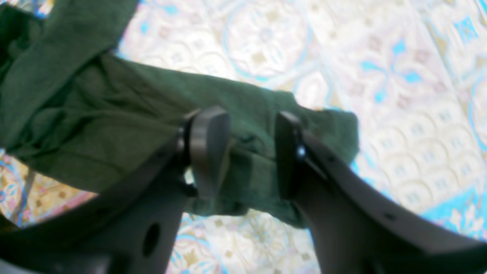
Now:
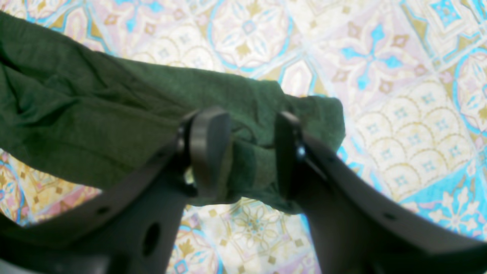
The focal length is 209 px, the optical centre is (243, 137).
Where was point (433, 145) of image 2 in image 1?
[447, 163]
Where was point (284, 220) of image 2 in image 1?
[292, 233]
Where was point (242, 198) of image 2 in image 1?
[249, 209]
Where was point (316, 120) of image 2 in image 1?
[333, 136]
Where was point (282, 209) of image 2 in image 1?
[290, 222]
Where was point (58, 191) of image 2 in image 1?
[61, 195]
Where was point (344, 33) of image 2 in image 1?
[364, 46]
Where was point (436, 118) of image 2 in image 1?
[452, 136]
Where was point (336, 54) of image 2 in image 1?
[354, 66]
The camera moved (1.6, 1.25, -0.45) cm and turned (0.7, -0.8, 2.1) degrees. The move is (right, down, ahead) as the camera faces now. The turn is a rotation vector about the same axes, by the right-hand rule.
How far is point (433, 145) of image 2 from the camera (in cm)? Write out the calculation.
Match in image 1: (447, 163)
Lens distortion: small
Corrected for the turn = (447, 163) rotated by (-0.7, 0.8, -2.1) degrees = (454, 158)
Shift in x = 454 - 433 = 21 px
Pixels from centre = 454 - 243 = 211 px
Depth = (focal length * move right - pixels from centre * move ahead) / shift = (209 * 1.6 - 211 * (-0.45)) / 21 = (334.4 - (-94.95)) / 21 = 429.35 / 21 = 20.4 cm
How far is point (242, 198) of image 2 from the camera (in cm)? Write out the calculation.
Match in image 1: (249, 209)
Lens distortion: small
Corrected for the turn = (249, 209) rotated by (-0.7, 0.8, -2.1) degrees = (255, 212)
Shift in y = 212 - 198 = 14 px
Pixels from centre = 212 - 137 = 75 px
Depth = (focal length * move down - pixels from centre * move ahead) / shift = (209 * 1.25 - 75 * (-0.45)) / 14 = (261.25 - (-33.75)) / 14 = 295 / 14 = 21.1 cm
